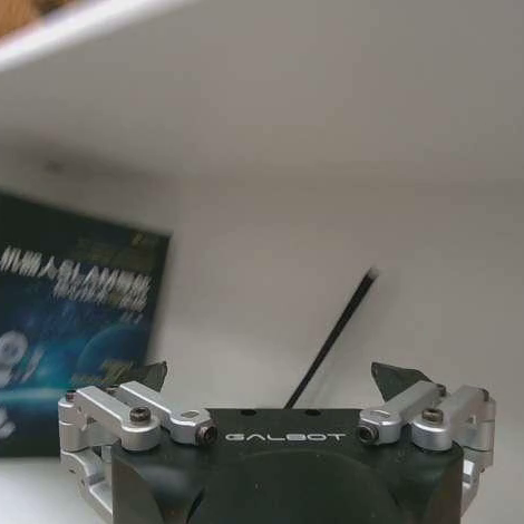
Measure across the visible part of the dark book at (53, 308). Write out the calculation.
Real size: about 24.9 cm
Edge pixels: (14, 458), (79, 214)
Size in the image = sqrt((79 - 14)^2 + (458 - 214)^2) = 253 px
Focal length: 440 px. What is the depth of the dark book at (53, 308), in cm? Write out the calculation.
Depth = focal length * real size / size in the image = 440 * 24.9 / 253 = 43.3 cm
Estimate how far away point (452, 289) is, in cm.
31.4
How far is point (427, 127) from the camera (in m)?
0.221
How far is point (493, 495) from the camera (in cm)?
27.7
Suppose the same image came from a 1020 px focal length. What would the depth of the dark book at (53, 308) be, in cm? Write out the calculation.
Depth = focal length * real size / size in the image = 1020 * 24.9 / 253 = 100.4 cm
